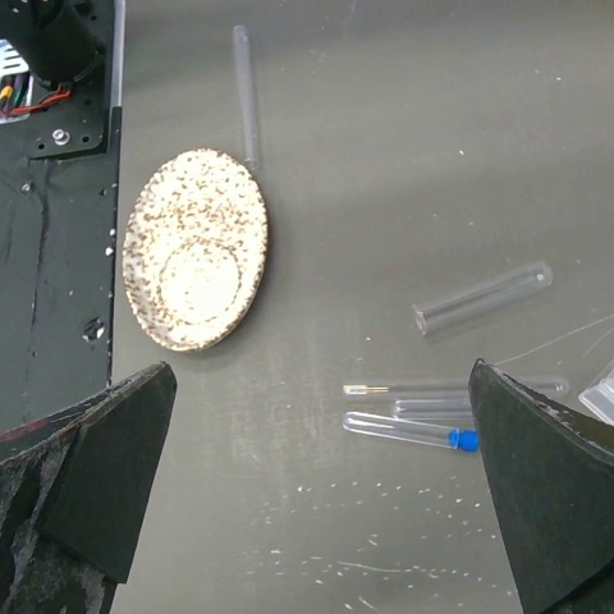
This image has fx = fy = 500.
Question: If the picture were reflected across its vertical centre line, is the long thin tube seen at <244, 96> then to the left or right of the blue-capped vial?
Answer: right

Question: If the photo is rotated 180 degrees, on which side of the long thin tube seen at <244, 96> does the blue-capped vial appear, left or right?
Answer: left

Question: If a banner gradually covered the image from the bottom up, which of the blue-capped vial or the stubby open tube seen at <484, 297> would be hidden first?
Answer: the blue-capped vial

